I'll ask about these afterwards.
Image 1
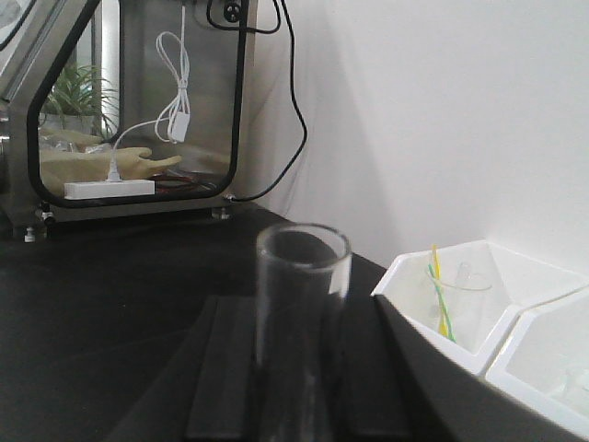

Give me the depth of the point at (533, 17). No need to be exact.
63 centimetres.
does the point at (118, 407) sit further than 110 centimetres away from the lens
Nope.
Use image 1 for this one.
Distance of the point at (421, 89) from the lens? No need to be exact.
78 centimetres.
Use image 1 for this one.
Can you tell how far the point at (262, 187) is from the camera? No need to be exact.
115 centimetres.
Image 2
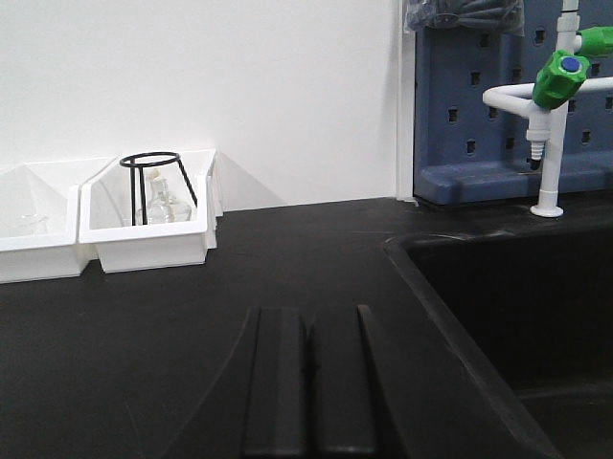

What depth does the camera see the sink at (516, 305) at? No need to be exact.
71 centimetres.
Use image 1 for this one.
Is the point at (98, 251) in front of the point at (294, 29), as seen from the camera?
Yep.
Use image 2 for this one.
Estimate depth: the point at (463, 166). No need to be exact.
83 centimetres.
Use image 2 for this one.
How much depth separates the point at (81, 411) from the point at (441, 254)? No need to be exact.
28 centimetres.
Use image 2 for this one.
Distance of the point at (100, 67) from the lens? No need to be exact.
75 centimetres.
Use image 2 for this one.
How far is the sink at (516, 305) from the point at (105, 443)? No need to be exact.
59 centimetres.
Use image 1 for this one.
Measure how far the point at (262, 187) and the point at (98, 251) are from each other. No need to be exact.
46 centimetres.
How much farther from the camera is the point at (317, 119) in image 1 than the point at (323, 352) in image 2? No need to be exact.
91 centimetres.
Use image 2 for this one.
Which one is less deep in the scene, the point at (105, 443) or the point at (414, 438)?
The point at (414, 438).
